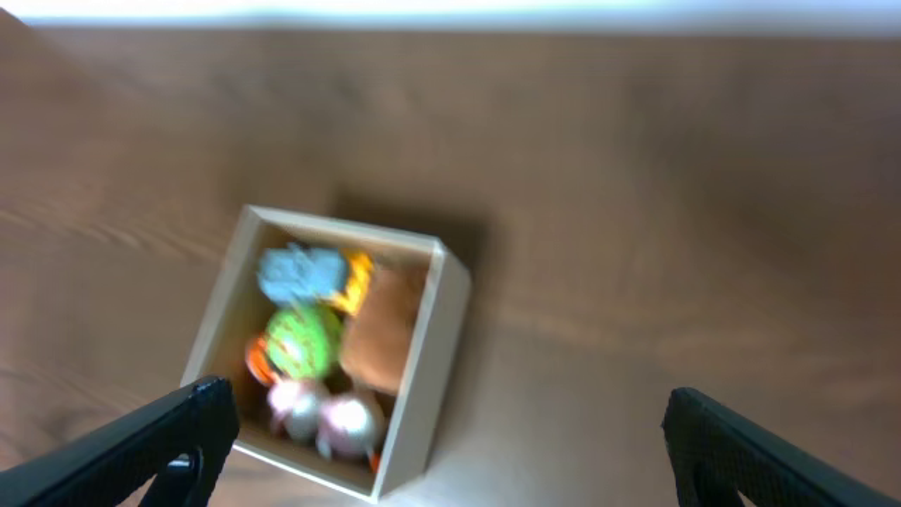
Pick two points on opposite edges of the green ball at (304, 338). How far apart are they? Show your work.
Physical span ~ 6.4 cm
Edges: (304, 304), (304, 378)
Apparent span = 378 - 304 = 74 px
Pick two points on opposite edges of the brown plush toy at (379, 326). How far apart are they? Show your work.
Physical span ~ 9.8 cm
Edges: (366, 385), (393, 268)
Apparent span = sqrt((393 - 366)**2 + (385 - 268)**2) = 120 px
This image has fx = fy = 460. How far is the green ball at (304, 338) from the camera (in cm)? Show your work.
Distance = focal length * physical span / apparent span = 460 * 6.4 / 74 = 39.8 cm
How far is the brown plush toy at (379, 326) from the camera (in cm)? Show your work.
Distance = focal length * physical span / apparent span = 460 * 9.8 / 120 = 37.6 cm
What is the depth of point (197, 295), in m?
0.524
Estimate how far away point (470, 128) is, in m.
0.498
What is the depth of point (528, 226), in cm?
44.8
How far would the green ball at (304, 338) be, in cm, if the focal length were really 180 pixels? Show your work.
Distance = focal length * physical span / apparent span = 180 * 6.4 / 74 = 15.6 cm
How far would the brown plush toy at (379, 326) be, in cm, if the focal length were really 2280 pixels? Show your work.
Distance = focal length * physical span / apparent span = 2280 * 9.8 / 120 = 186.2 cm
